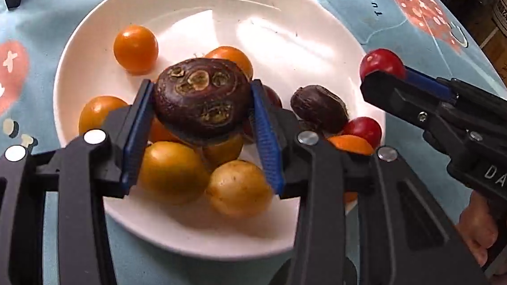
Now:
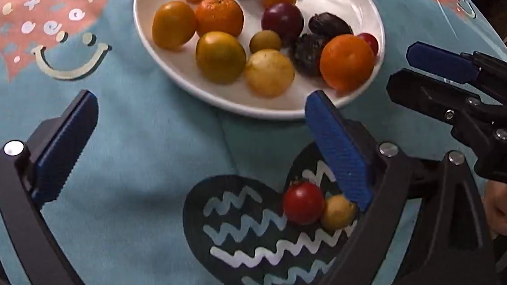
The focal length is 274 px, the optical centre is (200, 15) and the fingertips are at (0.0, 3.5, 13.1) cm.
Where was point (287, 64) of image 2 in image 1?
[263, 188]
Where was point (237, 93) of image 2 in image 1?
[200, 214]
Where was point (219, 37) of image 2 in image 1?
[169, 152]
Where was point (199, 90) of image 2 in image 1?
[147, 234]
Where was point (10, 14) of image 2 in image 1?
out of view
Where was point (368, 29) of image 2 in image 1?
[366, 109]
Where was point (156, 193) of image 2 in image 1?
out of view
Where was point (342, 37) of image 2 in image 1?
[336, 137]
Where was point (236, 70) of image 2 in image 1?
[196, 193]
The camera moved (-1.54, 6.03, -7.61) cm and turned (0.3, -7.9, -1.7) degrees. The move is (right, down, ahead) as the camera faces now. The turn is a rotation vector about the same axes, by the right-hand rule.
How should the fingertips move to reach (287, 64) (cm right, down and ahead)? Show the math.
In image 1: (263, 188)
Lens distortion: too large to triangulate
Depth by eye: about 19.8 cm
Right of the camera: about 6.6 cm
Down from the camera: about 3.7 cm
Offset = (right, down, depth) - fingertips = (6.6, 3.7, 19.8) - (0.0, 3.5, 13.1) = (6.6, 0.2, 6.7) cm
Between the fingers? no
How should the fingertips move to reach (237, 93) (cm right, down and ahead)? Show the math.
In image 1: (200, 214)
Lens distortion: too large to triangulate
Depth by eye: about 20.9 cm
Right of the camera: about 2.9 cm
Down from the camera: about 6.1 cm
Offset = (right, down, depth) - fingertips = (2.9, 6.1, 20.9) - (0.0, 3.5, 13.1) = (2.9, 2.6, 7.8) cm
Between the fingers? no
